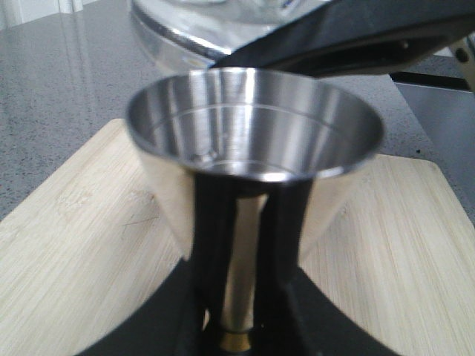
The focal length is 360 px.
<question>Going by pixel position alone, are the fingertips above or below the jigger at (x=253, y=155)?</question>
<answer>below</answer>
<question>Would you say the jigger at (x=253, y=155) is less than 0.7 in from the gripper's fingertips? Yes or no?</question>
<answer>no</answer>
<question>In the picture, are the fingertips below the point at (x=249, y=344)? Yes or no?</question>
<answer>no</answer>
